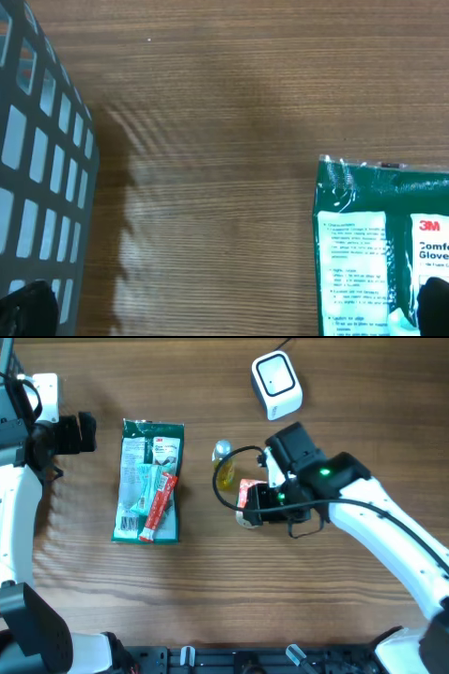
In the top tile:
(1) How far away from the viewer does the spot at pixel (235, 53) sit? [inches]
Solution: Depth: 13.1 in.
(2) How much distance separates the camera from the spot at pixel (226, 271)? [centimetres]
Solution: 27.1 cm, roughly.
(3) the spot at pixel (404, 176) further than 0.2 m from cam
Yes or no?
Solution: Yes
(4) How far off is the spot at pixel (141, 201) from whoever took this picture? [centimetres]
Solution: Its depth is about 29.2 cm.
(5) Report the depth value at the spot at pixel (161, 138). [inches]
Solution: Depth: 12.2 in.
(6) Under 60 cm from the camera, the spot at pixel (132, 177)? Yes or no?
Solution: Yes
